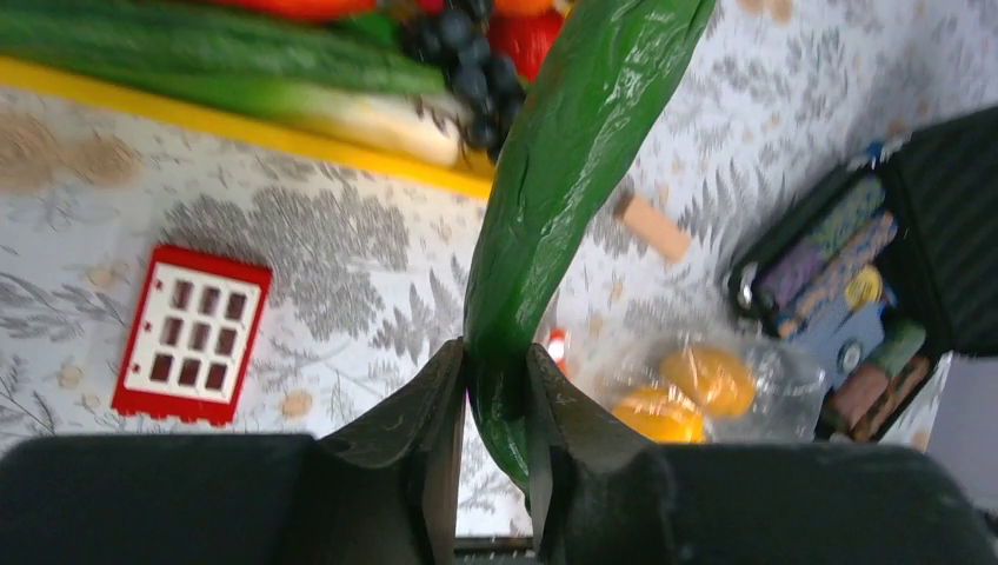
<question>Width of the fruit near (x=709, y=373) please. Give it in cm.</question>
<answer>7.9 centimeters</answer>
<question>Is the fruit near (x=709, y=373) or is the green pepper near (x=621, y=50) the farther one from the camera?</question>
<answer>The farther one is the fruit.</answer>
